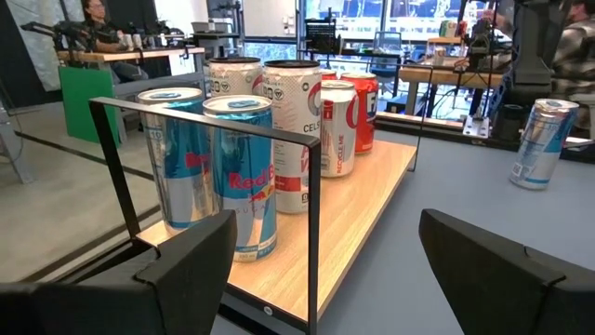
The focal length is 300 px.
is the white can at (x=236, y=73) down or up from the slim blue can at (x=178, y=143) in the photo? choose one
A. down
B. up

B.

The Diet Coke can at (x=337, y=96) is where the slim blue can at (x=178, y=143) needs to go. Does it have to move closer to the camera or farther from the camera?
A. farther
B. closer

A.

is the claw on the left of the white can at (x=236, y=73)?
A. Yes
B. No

B.

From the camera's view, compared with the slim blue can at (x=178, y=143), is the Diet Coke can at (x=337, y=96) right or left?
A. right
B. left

A.

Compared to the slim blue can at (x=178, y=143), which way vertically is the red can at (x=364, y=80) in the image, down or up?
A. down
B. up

B.

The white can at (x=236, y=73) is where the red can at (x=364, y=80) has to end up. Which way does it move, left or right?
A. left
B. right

A.

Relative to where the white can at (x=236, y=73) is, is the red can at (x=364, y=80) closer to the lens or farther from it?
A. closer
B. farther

B.

